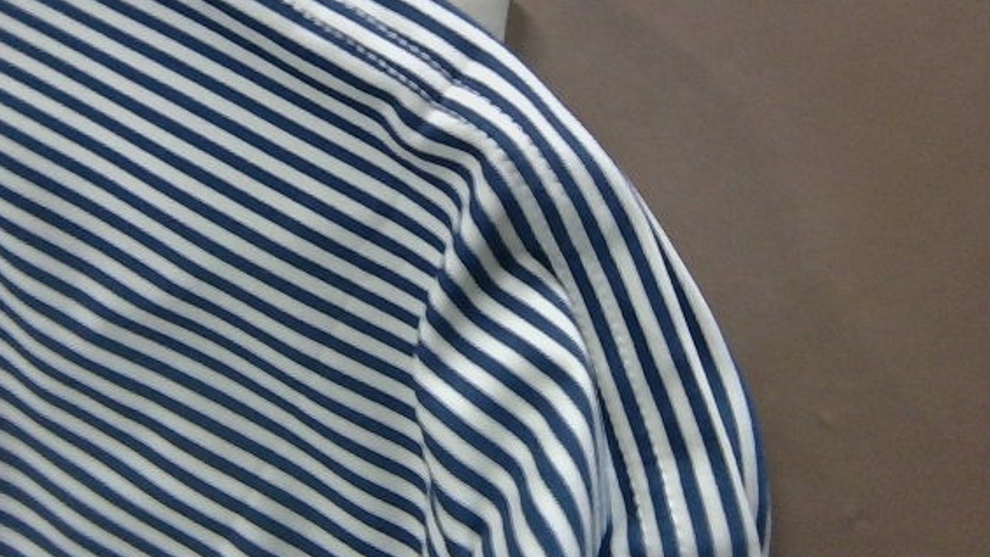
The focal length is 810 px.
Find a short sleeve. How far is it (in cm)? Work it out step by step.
Location: (598, 487)
Opposite edges: (417, 400), (742, 380)
Span in pixels = √((742 - 417)² + (400 - 380)²) = 326 px
Actual span ≈ 7.5 cm
Distance from the camera = focal length · actual span / span in pixels = 810 · 7.5 / 326 = 18.6 cm
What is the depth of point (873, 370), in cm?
20.1
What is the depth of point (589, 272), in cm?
18.3
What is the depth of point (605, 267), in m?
0.18
